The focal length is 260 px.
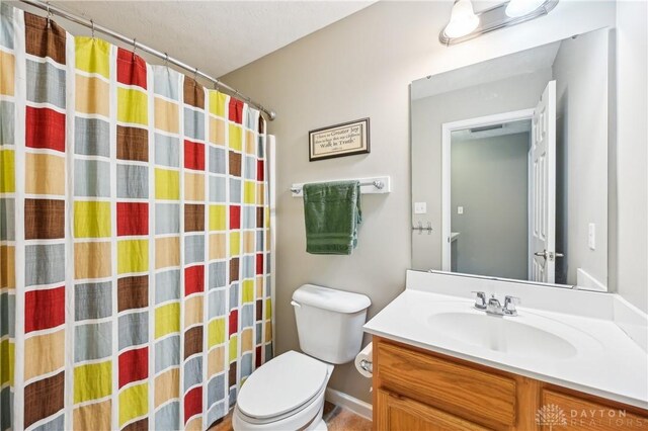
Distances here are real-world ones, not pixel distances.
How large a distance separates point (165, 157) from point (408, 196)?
1.19m

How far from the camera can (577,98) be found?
1001 millimetres

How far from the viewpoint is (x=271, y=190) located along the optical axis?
1818mm

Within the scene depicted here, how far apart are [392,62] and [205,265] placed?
1441 millimetres

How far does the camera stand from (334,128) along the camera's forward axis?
5.07 feet

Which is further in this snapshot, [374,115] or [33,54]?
[374,115]

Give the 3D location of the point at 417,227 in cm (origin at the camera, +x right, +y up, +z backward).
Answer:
(47, -6, -132)

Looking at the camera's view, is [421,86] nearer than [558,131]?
No

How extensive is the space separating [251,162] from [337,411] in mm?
1596

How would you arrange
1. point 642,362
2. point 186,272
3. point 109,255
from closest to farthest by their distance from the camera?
point 642,362 < point 109,255 < point 186,272

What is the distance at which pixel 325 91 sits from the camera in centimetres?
159

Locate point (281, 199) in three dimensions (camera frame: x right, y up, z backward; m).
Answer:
(-0.29, 0.11, -1.81)

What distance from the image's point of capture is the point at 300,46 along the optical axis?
168 centimetres

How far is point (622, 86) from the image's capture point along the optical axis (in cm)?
88

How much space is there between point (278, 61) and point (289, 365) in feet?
6.20

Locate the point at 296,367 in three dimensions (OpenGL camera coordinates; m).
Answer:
(-0.14, -0.78, -1.33)

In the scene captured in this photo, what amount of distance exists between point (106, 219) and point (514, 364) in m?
1.45

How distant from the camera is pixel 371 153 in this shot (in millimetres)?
1441

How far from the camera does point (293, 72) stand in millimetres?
1722

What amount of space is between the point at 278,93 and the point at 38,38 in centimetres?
115

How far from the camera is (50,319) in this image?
0.91 metres

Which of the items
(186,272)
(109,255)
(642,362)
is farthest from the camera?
(186,272)

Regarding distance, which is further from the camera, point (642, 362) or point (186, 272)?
point (186, 272)
